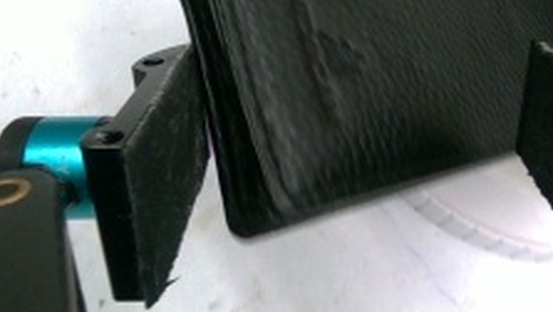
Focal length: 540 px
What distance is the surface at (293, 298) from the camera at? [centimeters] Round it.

20 cm.

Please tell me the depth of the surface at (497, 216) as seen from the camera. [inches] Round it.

8 in.

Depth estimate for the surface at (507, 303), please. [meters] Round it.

0.20 m.

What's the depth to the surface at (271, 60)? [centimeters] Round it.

10 cm.

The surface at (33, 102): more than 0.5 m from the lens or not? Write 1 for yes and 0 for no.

0

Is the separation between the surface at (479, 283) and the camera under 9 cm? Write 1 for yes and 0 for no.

0

